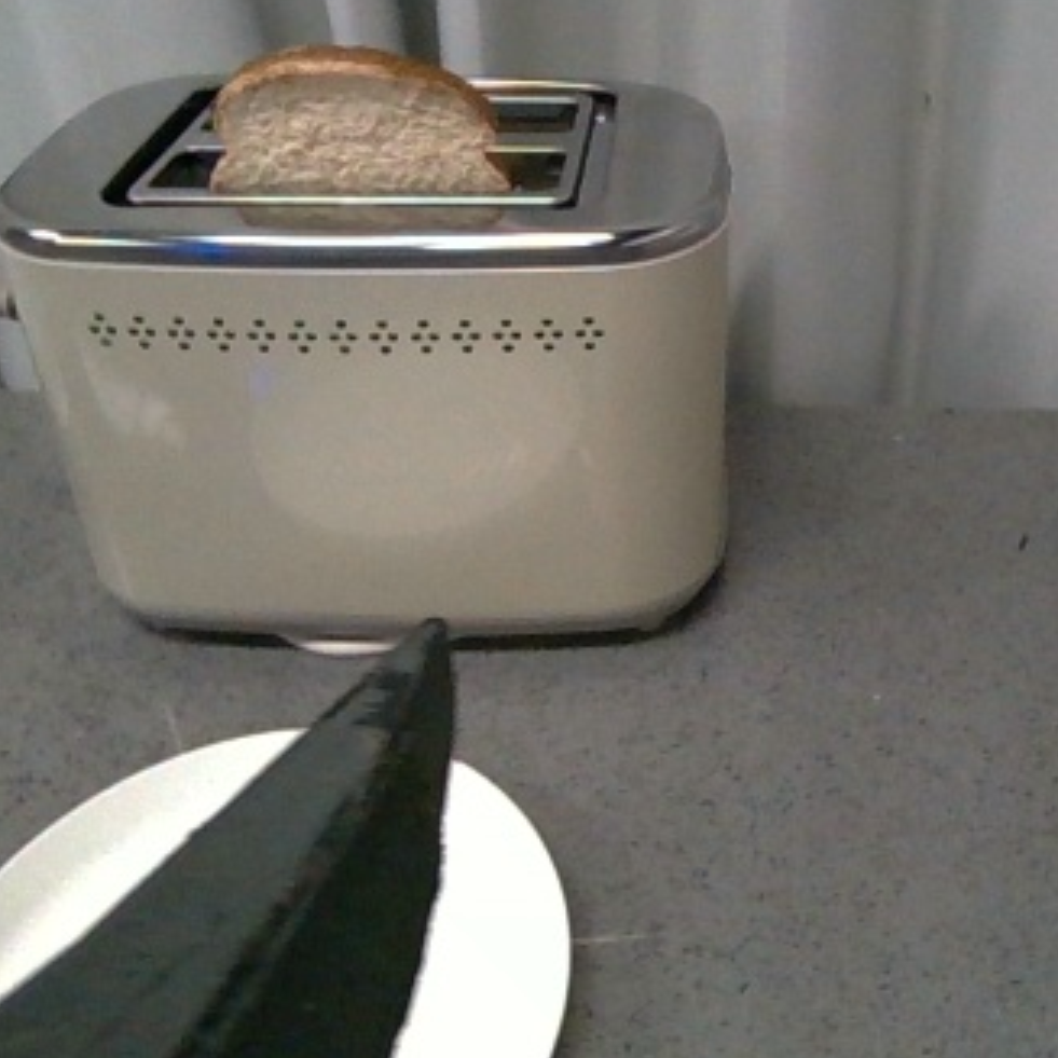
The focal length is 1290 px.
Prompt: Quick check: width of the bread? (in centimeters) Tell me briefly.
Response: It's about 4.9 centimetres across.

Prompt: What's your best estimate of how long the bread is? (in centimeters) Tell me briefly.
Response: Looks like 9.6 centimetres.

